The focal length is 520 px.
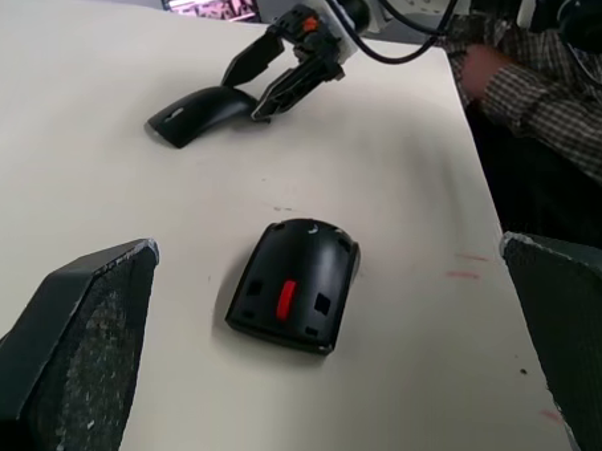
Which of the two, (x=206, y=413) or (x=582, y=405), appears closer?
(x=582, y=405)

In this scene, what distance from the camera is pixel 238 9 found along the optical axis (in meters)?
1.118

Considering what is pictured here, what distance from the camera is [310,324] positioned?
0.259m

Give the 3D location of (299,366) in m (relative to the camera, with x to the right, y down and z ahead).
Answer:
(-0.001, 0.070, 0.263)

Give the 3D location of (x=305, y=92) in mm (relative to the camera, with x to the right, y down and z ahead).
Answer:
(4, -119, 460)

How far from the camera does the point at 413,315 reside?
0.299 meters

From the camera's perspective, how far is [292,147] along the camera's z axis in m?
0.442

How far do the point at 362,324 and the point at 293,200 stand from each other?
121mm

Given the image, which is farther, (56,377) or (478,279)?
(478,279)

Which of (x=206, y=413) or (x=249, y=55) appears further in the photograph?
(x=249, y=55)

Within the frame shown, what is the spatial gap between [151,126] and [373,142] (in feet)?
0.632

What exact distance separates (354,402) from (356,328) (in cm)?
4.7

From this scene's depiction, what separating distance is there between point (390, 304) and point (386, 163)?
16.4cm

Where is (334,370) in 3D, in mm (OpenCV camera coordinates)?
(16, 72, 263)

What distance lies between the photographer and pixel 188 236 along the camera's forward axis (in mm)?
337

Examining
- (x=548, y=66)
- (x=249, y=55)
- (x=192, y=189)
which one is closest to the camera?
(x=192, y=189)

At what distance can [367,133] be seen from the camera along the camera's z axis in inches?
18.78

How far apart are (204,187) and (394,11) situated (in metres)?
0.216

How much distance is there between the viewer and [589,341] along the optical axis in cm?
7.8

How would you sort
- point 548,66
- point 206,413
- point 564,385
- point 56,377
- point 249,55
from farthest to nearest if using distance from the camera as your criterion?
1. point 548,66
2. point 249,55
3. point 206,413
4. point 564,385
5. point 56,377

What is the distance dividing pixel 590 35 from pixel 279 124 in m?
0.253

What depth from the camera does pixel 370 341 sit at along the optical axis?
280 millimetres

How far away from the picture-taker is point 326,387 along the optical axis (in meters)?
0.254
